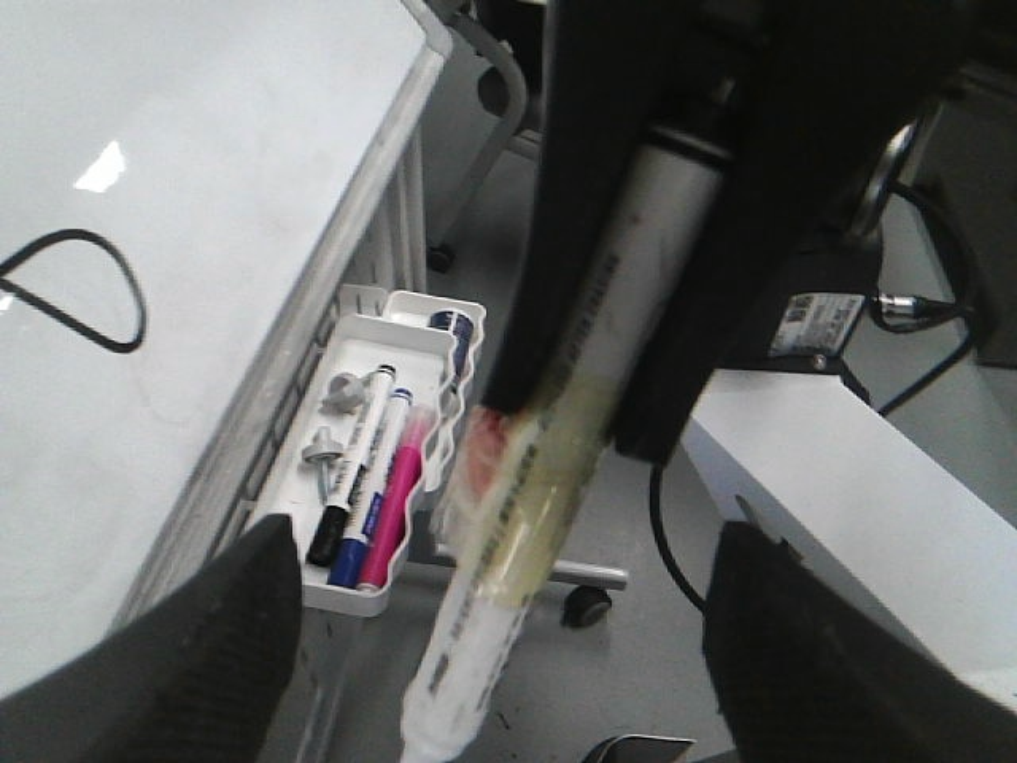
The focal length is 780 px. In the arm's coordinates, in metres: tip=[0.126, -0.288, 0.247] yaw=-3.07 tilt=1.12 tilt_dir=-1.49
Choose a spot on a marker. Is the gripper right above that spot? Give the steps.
Marker: at (517, 574)
Where the gripper would land: (502, 671)
Offset right in the picture ≈ 0.002 m
Offset up in the picture ≈ 0.011 m
Picture right, in the arm's axes = (cos(yaw), sin(yaw)) = (cos(-3.07), sin(-3.07)) = (-0.997, -0.072)
Picture up, in the arm's axes = (-sin(yaw), cos(yaw)) = (0.072, -0.997)
Move = offset right × picture right + offset up × picture up = 0.002 × (-0.997, -0.072) + 0.011 × (0.072, -0.997) = (-0.001, -0.011) m
Target = tip + move = (0.126, -0.288) + (-0.001, -0.011) = (0.125, -0.299) m
Distance to move = √((-0.001)² + (-0.011)²) = 0.011 m
Lined up (within 0.02 m)? 0.011 < 0.02, so yes
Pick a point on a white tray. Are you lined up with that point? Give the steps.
White tray: at (363, 600)
Where the gripper would land: (502, 671)
Offset right in the picture ≈ -0.071 m
Offset up in the picture ≈ 0.133 m
Picture right, in the arm's axes = (cos(yaw), sin(yaw)) = (cos(-3.07), sin(-3.07)) = (-0.997, -0.072)
Picture up, in the arm's axes = (-sin(yaw), cos(yaw)) = (0.072, -0.997)
Move = offset right × picture right + offset up × picture up = -0.071 × (-0.997, -0.072) + 0.133 × (0.072, -0.997) = (0.080, -0.127) m
Target = tip + move = (0.126, -0.288) + (0.080, -0.127) = (0.206, -0.415) m
Distance to move = √(0.080² + (-0.127)²) = 0.150 m
Lined up (within 0.02 m)? 0.150 ≥ 0.02, so no
